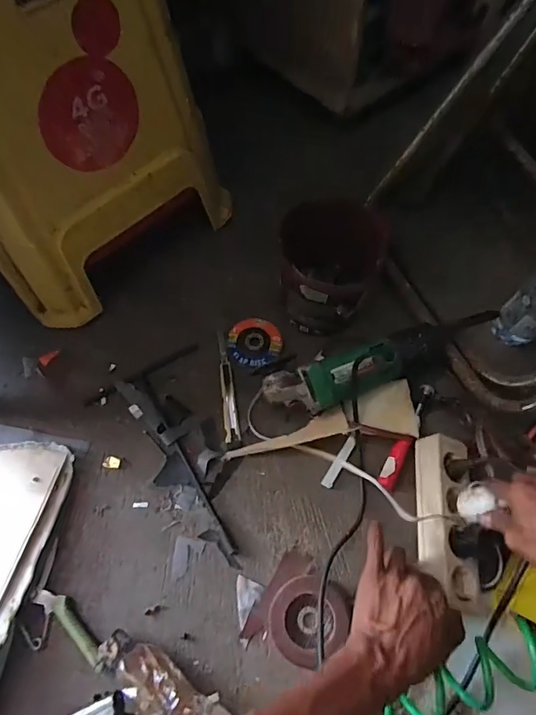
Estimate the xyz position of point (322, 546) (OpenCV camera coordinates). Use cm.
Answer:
(6.9, 23.9, 56.3)

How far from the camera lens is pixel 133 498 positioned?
1.918 ft

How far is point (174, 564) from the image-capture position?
553 mm

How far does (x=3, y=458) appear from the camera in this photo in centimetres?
58.4

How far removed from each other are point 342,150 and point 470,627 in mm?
826

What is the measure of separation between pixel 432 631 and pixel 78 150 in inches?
24.59

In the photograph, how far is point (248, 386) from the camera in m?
0.64

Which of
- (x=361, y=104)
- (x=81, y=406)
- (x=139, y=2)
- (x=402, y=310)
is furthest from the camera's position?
(x=361, y=104)

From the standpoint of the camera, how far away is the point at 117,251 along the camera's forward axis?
0.64 metres

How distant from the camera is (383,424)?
599 mm

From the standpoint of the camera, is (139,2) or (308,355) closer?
(139,2)

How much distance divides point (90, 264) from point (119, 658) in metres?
0.48

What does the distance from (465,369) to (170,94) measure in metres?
0.53

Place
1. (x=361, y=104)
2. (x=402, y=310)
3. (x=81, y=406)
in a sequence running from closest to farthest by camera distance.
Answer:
1. (x=81, y=406)
2. (x=402, y=310)
3. (x=361, y=104)

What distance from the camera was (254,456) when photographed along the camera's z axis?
0.61 m

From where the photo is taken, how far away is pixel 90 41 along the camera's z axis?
1.516 feet

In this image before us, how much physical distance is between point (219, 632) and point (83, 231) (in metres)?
0.52

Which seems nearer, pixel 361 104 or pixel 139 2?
pixel 139 2

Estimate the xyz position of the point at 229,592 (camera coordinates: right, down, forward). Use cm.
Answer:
(-4.7, 28.5, 54.0)

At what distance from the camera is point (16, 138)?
483mm

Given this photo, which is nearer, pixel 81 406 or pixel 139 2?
pixel 139 2

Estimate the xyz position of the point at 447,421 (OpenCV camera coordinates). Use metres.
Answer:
(0.252, 0.089, 0.626)

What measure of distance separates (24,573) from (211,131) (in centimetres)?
70.1
